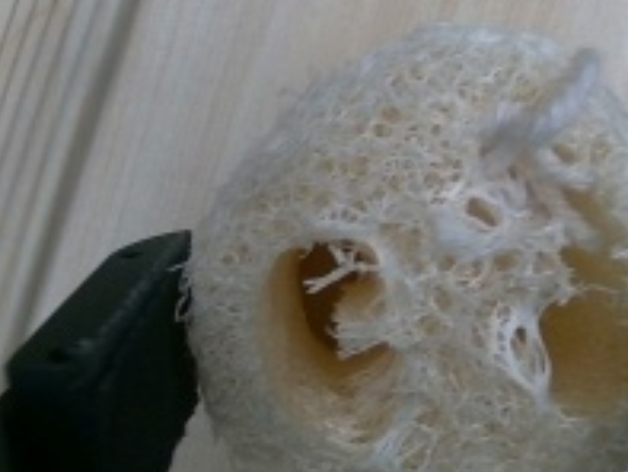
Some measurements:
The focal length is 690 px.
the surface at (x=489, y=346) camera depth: 7.0 centimetres
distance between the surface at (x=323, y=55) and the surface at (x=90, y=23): 5.4 centimetres
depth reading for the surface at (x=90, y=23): 16.3 centimetres
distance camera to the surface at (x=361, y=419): 7.5 centimetres
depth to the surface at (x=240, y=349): 7.7 centimetres
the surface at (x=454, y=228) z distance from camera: 6.8 centimetres
